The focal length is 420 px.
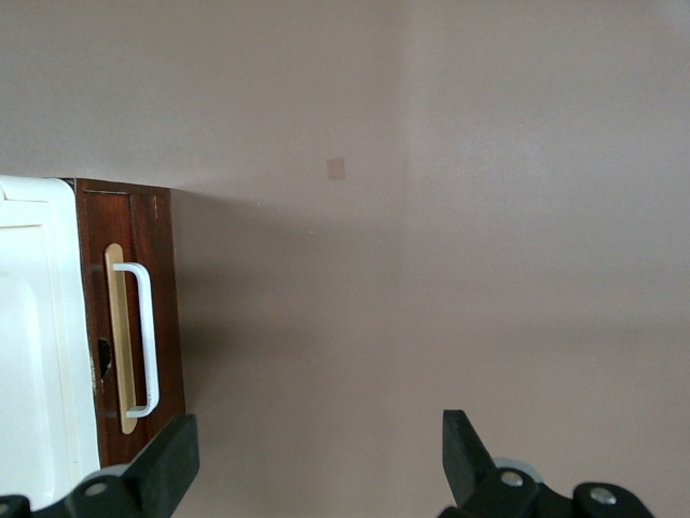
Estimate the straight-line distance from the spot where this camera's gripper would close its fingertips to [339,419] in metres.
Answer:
0.502

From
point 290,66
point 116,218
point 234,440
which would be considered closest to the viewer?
point 116,218

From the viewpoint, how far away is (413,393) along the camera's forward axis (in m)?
0.627

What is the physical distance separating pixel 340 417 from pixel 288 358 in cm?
12.0

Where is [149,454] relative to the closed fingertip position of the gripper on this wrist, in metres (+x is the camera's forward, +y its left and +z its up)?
(-0.045, 0.045, -0.002)

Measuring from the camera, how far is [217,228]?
1.916 ft

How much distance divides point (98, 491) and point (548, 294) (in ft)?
2.019

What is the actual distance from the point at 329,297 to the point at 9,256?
376 mm

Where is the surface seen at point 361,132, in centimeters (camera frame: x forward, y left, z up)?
(56.6, -1.8, 18.0)

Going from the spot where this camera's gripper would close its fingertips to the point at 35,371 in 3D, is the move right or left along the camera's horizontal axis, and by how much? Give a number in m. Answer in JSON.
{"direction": "left", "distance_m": 0.231}

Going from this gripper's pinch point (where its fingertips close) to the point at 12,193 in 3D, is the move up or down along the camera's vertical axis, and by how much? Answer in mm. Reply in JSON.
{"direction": "up", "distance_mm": 105}

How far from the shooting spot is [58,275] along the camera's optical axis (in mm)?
351

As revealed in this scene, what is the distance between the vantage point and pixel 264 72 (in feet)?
1.812

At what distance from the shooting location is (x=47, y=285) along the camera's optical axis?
0.338 metres

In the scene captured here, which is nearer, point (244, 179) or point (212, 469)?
point (244, 179)

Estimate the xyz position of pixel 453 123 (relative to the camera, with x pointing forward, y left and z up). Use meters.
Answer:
(0.566, -0.143, 0.192)

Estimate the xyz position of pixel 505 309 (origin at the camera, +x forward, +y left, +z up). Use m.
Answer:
(0.608, -0.229, -0.064)

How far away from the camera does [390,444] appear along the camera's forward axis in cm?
63.9

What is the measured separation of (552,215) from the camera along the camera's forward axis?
587 mm

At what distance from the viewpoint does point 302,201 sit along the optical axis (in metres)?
0.579

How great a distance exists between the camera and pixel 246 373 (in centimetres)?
61.9

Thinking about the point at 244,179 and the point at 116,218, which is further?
the point at 244,179

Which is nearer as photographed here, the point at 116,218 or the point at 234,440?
the point at 116,218

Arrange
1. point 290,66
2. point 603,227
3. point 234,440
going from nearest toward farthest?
point 290,66, point 603,227, point 234,440

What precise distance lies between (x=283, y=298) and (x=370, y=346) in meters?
0.146

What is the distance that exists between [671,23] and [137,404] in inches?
32.12

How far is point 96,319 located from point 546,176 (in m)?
0.575
